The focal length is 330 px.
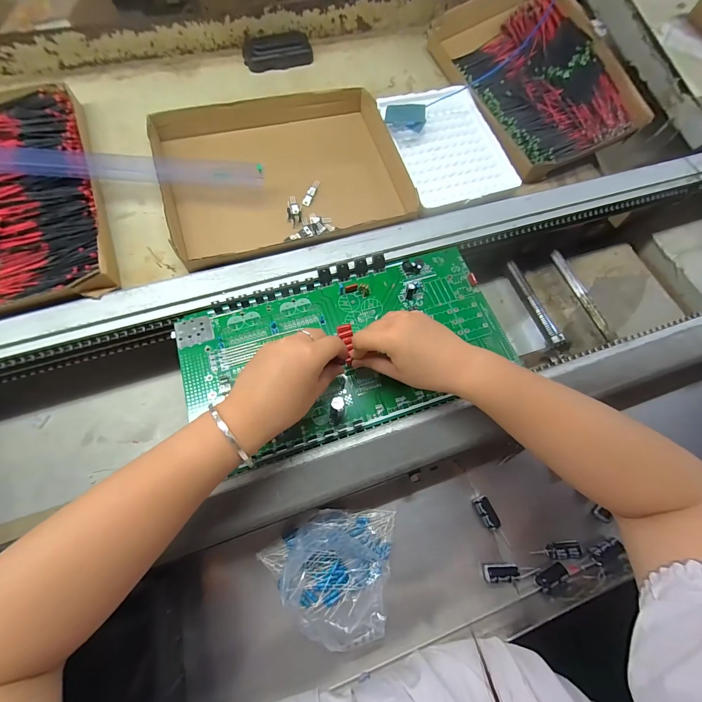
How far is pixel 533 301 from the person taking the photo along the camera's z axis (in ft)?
1.61

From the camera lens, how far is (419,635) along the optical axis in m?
0.33

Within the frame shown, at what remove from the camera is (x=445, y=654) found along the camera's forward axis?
24.4 cm

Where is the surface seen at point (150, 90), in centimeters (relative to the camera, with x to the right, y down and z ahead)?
(-29.8, -38.6, 48.8)

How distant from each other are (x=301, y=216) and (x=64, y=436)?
1.373ft

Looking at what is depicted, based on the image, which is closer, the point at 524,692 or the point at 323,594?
the point at 524,692

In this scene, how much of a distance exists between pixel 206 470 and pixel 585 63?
2.499ft

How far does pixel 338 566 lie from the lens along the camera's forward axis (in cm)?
32.6

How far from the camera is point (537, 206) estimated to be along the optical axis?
1.482 feet

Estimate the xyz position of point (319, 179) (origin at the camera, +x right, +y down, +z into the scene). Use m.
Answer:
(-0.044, -0.240, 0.461)

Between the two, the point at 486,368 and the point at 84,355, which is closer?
the point at 486,368

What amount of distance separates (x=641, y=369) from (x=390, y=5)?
26.38 inches

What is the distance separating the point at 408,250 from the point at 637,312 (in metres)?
0.42

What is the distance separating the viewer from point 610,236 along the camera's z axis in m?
0.63

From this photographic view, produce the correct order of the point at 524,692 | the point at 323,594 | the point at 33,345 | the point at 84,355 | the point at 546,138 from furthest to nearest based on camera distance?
the point at 546,138
the point at 84,355
the point at 33,345
the point at 323,594
the point at 524,692

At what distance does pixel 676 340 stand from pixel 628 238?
0.33 meters

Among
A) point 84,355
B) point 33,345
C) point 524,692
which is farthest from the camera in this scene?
point 84,355

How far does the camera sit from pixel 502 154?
485 mm

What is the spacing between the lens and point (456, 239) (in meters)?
0.44

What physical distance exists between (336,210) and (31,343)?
0.38 metres

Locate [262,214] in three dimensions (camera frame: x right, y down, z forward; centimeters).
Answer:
(-11.6, -17.8, 43.0)

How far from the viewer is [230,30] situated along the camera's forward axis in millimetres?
506

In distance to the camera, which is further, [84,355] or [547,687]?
[84,355]
